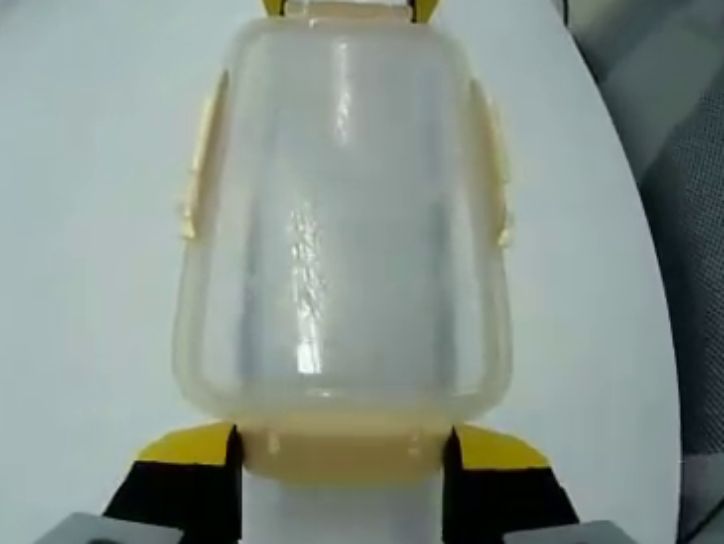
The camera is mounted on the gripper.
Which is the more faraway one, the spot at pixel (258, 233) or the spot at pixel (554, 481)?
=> The spot at pixel (258, 233), it's more distant.
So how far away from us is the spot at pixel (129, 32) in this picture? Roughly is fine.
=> Around 293 mm.
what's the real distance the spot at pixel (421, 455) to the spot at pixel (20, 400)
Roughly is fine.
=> ~249 mm
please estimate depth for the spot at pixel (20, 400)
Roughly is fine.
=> It's roughly 195 mm from the lens.
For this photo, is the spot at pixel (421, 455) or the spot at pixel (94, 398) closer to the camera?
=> Going with the spot at pixel (421, 455).
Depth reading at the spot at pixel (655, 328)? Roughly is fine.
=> The depth is 226 mm.
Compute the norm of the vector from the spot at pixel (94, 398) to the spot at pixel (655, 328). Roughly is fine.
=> roughly 348 mm
